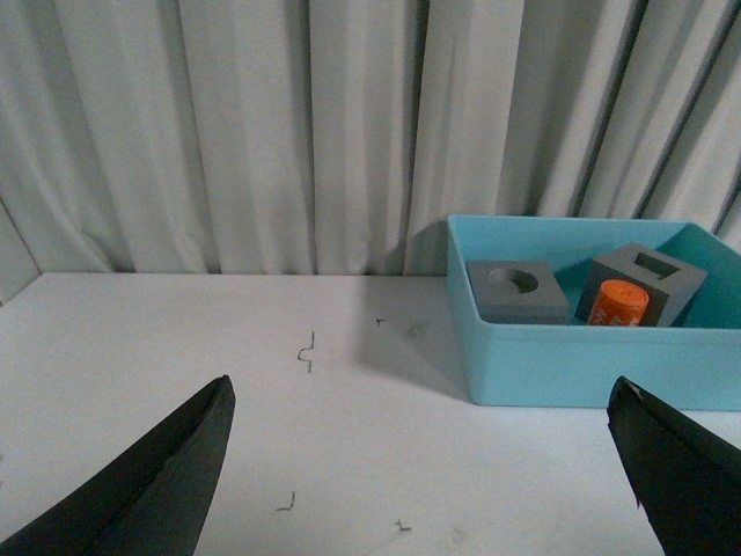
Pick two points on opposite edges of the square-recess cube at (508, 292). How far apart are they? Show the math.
Actual size ≈ 9.0 cm
Edges: (472, 292), (562, 292)
Apparent size = 562 - 472 = 90 px
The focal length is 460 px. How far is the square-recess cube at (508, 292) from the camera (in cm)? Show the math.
Depth = focal length · actual size / apparent size = 460 · 9.0 / 90 = 46.0 cm
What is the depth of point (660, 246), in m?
0.60
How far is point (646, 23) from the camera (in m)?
0.48
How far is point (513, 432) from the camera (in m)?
0.42
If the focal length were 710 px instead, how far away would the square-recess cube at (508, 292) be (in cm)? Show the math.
Depth = focal length · actual size / apparent size = 710 · 9.0 / 90 = 71.0 cm
